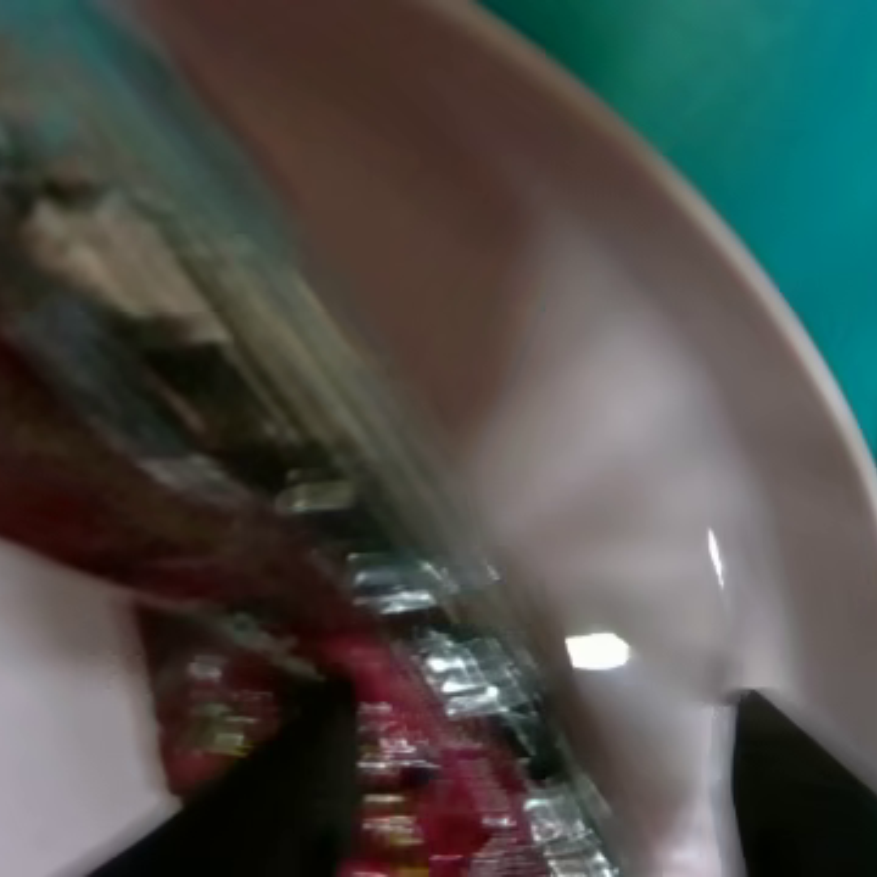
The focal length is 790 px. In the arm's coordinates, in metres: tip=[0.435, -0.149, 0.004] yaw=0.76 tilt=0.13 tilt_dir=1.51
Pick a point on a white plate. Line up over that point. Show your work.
White plate: at (576, 317)
Spot straight below the gripper: (539, 711)
Error right in the image ~ 0.004 m
Error up in the image ~ 0.048 m
Image right, in the arm's axes = (cos(yaw), sin(yaw)) = (cos(0.76), sin(0.76)) = (0.725, 0.689)
Image up, in the arm's axes = (-sin(yaw), cos(yaw)) = (-0.689, 0.725)
Move = error right * image right + error up * image up = 0.004 * (0.725, 0.689) + 0.048 * (-0.689, 0.725) = (-0.030, 0.038) m
Target = tip + move = (0.435, -0.149) + (-0.030, 0.038) = (0.405, -0.111) m
Distance to move = sqrt((-0.030)**2 + 0.038**2) = 0.048 m
Lined up already (within 0.02 m)? 0.048 >= 0.02, so no
